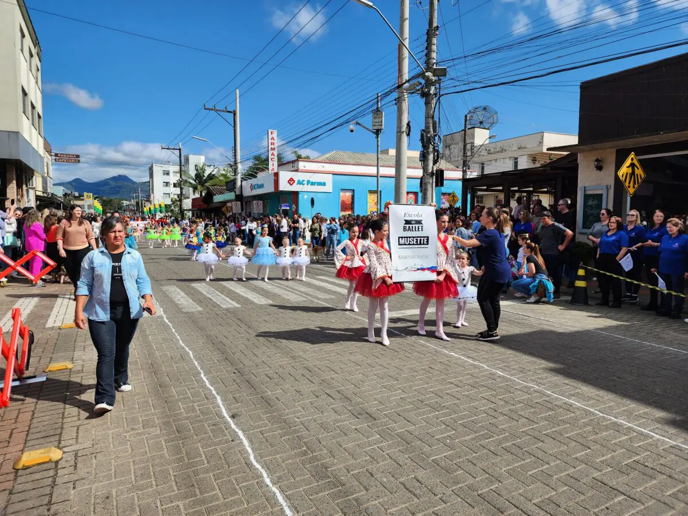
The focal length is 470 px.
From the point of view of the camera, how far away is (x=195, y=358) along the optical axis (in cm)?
632

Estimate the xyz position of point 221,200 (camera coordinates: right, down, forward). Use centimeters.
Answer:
(-1315, -613, 5000)

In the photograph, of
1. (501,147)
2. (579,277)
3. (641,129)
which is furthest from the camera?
(501,147)

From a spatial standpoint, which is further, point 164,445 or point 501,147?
point 501,147

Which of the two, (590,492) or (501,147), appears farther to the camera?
(501,147)

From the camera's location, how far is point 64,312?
945 cm

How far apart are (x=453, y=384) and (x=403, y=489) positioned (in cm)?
220

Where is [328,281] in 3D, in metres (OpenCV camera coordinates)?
(-0.46, 0.71, 14.20)

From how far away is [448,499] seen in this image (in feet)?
10.3

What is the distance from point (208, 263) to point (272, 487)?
37.2 ft

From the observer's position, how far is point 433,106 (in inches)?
634

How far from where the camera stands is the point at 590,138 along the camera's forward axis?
15.2 m

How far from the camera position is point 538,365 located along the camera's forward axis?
595 centimetres

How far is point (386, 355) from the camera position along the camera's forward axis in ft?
21.0

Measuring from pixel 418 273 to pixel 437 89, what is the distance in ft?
37.0

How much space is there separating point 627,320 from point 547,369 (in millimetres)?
4038

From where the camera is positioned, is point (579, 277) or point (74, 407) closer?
point (74, 407)

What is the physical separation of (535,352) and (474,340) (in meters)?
0.94

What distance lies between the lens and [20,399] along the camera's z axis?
4.89 m

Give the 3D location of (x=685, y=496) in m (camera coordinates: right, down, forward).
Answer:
(2.33, 1.63, 3.18)

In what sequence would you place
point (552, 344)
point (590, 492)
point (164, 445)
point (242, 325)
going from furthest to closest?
point (242, 325), point (552, 344), point (164, 445), point (590, 492)

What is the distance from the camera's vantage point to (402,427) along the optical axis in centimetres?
421

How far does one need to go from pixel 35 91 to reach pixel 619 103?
30891 millimetres
